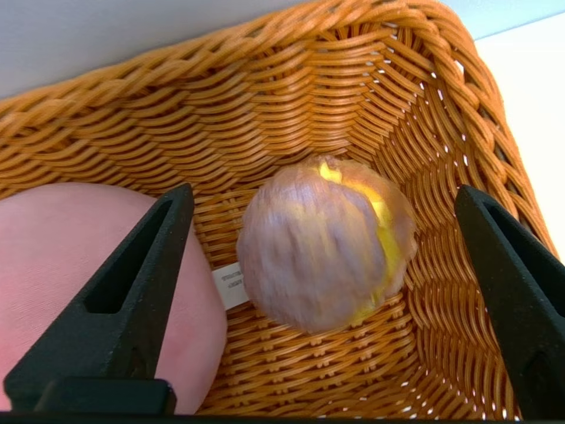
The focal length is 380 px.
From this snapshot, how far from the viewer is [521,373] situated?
0.082m

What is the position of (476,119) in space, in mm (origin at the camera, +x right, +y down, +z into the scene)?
(66, -32, 129)

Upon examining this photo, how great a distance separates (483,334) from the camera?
144 millimetres

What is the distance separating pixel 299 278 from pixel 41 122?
116 mm

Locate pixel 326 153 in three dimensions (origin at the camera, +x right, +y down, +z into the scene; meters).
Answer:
(0.023, -0.031, 0.204)

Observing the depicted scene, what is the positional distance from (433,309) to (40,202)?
17.2cm

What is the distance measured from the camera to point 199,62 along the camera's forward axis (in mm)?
143

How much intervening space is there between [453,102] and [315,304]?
9.5cm

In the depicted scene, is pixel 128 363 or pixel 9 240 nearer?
pixel 128 363

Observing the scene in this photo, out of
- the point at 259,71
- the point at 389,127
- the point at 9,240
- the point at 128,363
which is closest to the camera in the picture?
the point at 128,363

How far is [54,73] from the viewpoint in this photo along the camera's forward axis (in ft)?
0.501

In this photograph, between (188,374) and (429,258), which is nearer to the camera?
(188,374)

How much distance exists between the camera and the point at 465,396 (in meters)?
0.157

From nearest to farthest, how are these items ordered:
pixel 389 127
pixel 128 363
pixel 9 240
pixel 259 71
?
pixel 128 363
pixel 9 240
pixel 259 71
pixel 389 127

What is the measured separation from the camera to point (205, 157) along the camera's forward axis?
18.8cm

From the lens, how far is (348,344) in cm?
19.6

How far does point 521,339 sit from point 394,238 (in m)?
0.081

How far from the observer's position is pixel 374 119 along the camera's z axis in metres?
0.178

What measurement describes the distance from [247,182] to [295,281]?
0.235ft

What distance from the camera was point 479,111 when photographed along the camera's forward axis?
0.132 meters

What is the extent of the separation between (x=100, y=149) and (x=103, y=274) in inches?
3.93

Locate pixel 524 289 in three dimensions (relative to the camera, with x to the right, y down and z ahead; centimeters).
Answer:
(5.4, 1.7, 8.3)

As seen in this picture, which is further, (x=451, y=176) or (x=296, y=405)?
(x=296, y=405)
